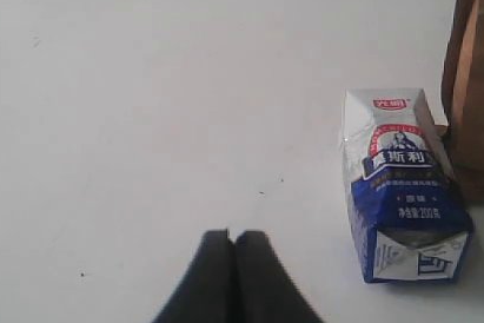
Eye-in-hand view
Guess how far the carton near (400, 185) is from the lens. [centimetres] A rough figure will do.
roughly 26 centimetres
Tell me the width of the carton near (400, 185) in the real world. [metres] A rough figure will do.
roughly 0.05 metres
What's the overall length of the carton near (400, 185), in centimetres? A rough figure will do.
roughly 11 centimetres
